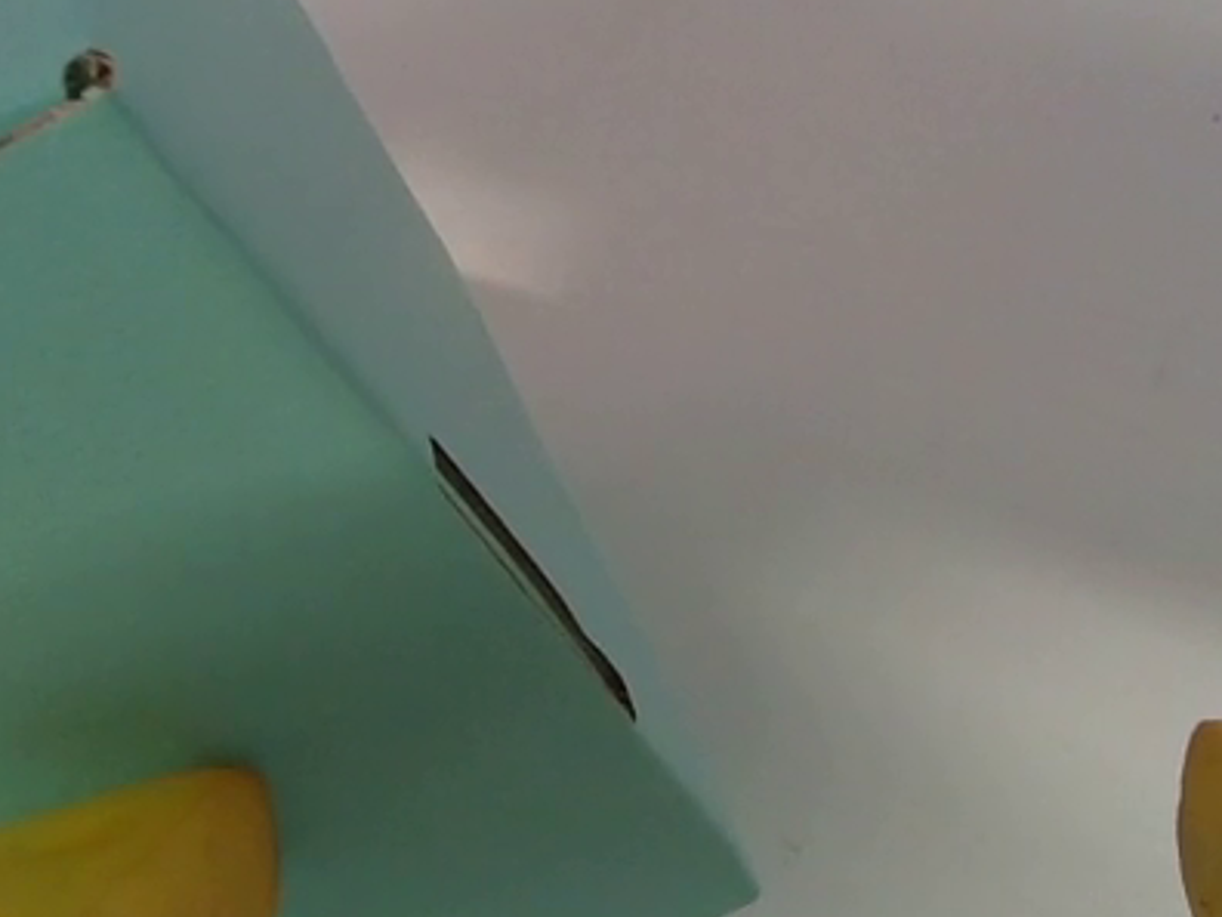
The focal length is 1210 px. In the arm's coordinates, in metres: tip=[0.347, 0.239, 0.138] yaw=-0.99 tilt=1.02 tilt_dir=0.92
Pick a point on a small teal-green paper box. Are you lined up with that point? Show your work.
Small teal-green paper box: at (118, 461)
Where the gripper would land if it went straight down: (1066, 875)
Offset right in the picture ≈ -0.019 m
Offset up in the picture ≈ 0.017 m
Picture right, in the arm's axes = (cos(yaw), sin(yaw)) = (cos(-0.99), sin(-0.99)) = (0.549, -0.836)
Picture up, in the arm's axes = (-sin(yaw), cos(yaw)) = (0.836, 0.549)
Move = offset right × picture right + offset up × picture up = -0.019 × (0.549, -0.836) + 0.017 × (0.836, 0.549) = (0.004, 0.025) m
Target = tip + move = (0.347, 0.239) + (0.004, 0.025) = (0.351, 0.264) m
Length of the move = √(0.004² + 0.025²) = 0.025 m
Lined up (within 0.02 m)? 0.025 ≥ 0.02, so no
